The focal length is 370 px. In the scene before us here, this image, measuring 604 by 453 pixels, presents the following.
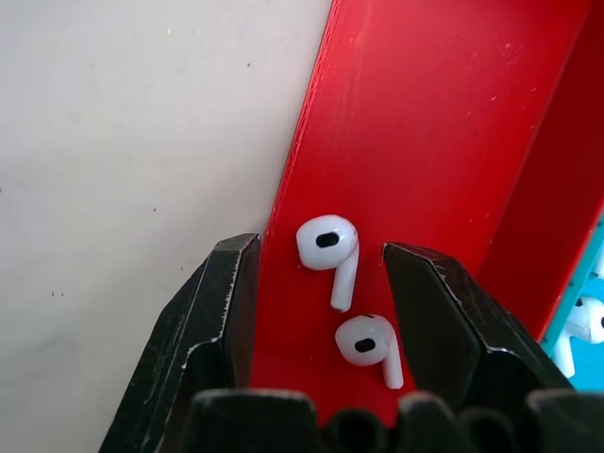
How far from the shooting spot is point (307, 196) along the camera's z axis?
0.11 meters

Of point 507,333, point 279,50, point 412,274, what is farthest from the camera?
point 279,50

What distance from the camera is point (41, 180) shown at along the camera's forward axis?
0.11 metres

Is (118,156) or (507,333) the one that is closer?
(507,333)

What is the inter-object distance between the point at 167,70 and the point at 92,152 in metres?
0.03

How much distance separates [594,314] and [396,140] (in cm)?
7.7

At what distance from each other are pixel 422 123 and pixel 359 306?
59 millimetres

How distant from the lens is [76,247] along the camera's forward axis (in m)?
0.11

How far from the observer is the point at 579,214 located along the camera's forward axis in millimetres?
96

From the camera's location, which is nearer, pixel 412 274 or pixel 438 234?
pixel 412 274

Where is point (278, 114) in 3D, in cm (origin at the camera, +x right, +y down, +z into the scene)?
(-0.5, -3.1, 10.8)

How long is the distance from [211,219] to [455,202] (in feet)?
0.25

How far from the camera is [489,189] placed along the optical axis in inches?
4.64

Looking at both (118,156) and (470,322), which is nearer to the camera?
(470,322)

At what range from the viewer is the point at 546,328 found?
0.10m

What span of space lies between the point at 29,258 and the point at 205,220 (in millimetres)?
52

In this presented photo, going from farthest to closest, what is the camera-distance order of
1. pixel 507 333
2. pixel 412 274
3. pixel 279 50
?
pixel 279 50 > pixel 412 274 > pixel 507 333

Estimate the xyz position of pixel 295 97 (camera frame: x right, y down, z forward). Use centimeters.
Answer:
(0.0, -3.6, 10.7)

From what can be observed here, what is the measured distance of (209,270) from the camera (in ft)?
0.24

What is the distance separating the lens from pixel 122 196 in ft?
0.36

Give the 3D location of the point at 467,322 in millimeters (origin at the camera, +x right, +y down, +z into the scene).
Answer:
(30, 18, 65)

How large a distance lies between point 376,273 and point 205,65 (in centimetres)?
8.0

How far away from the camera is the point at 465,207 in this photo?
118mm
